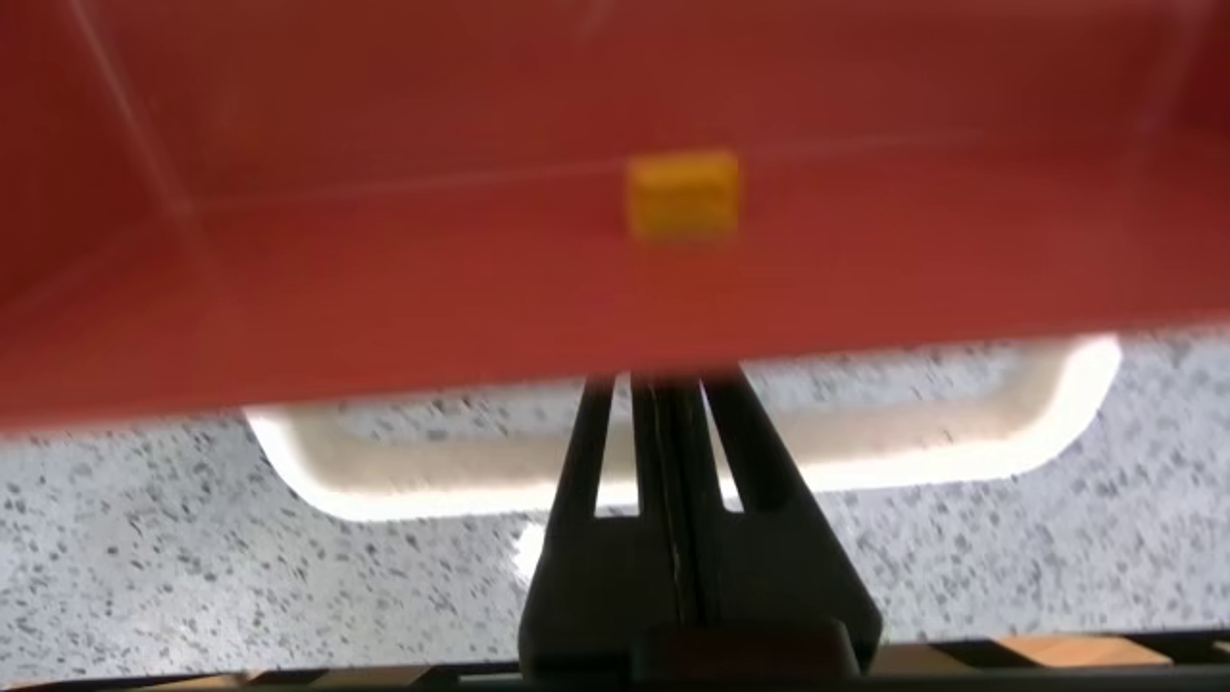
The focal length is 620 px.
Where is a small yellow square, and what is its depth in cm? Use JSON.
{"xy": [681, 183], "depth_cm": 8.0}
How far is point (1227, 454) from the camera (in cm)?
16.3
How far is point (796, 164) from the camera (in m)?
0.114
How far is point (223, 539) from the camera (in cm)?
16.7
